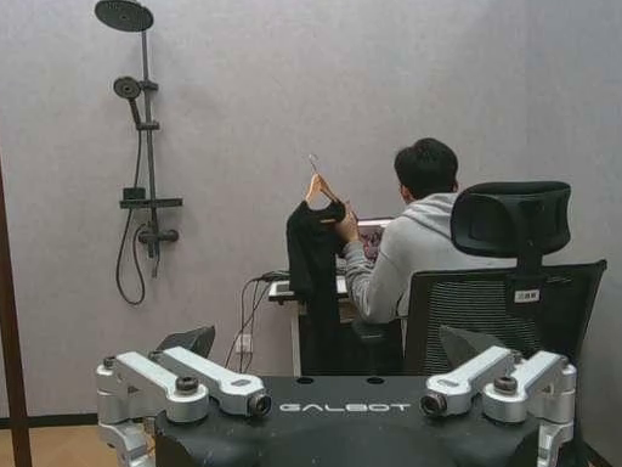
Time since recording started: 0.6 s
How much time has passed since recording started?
0.6 seconds

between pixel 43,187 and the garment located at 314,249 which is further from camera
pixel 43,187

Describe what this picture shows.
A person in a light grey hooded top sits at a desk facing away and holds up a black garment on a hanger, with a shower fixture on the wall to the left and robot gripper parts in the foreground.

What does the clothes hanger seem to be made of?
The hanger seems to be made of wood with a metal hook.

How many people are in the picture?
One person

